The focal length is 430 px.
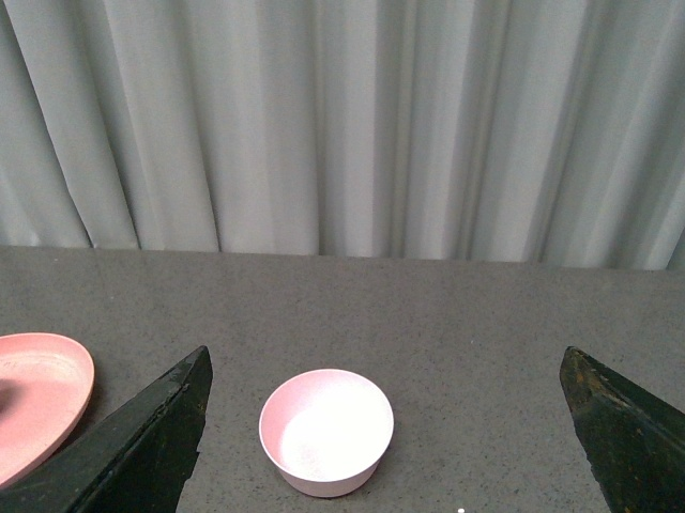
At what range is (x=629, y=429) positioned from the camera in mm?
78

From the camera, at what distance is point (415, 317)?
1.919 feet

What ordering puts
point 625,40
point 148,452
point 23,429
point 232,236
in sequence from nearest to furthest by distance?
point 148,452, point 23,429, point 625,40, point 232,236

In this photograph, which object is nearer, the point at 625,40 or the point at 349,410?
the point at 349,410

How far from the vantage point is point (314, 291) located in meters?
0.642

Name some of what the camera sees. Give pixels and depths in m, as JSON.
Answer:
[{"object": "bowl", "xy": [326, 431], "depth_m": 0.425}]

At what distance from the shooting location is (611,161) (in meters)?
0.635

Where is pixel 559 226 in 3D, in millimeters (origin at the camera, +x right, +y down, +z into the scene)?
(371, -61, 727)

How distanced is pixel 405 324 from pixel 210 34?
473 millimetres

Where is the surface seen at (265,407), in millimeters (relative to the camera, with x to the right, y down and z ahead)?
(-73, 139, 403)

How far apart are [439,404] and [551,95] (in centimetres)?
45.2

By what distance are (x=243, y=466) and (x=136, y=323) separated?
28.2 cm

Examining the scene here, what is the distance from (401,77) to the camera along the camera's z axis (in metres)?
0.615

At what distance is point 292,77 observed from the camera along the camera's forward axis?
1.941ft

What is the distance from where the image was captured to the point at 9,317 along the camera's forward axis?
1.934 feet

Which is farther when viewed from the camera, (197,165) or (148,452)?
(197,165)

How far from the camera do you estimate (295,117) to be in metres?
0.620

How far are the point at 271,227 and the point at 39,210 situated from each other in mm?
398
